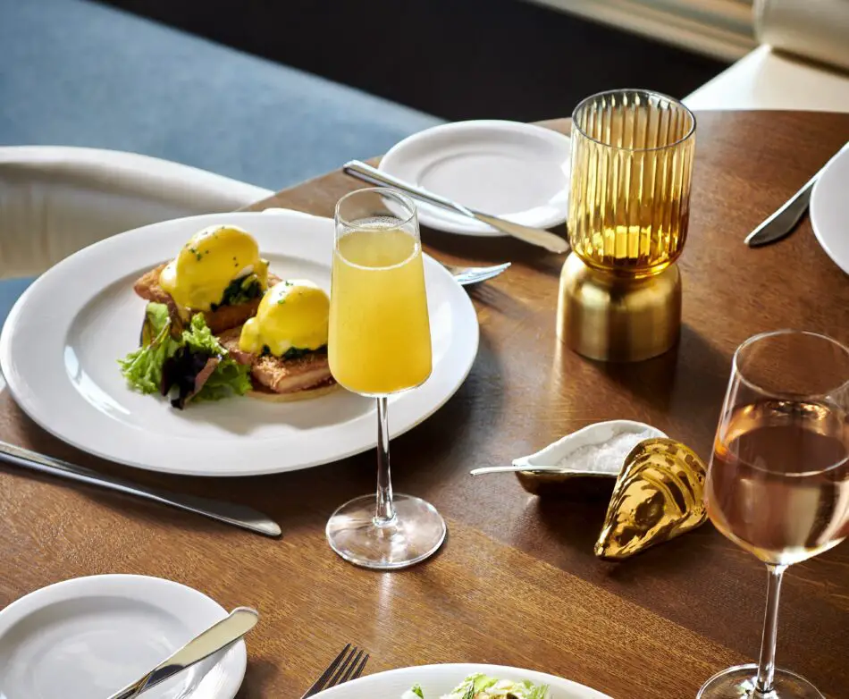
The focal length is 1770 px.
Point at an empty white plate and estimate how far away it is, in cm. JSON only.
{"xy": [487, 172], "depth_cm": 133.9}
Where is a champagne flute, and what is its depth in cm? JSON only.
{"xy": [380, 365], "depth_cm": 96.5}
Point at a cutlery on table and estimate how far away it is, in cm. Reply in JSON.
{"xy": [455, 206], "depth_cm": 124.8}
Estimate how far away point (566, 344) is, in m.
1.14
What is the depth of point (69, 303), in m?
1.17
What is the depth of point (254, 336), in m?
1.13
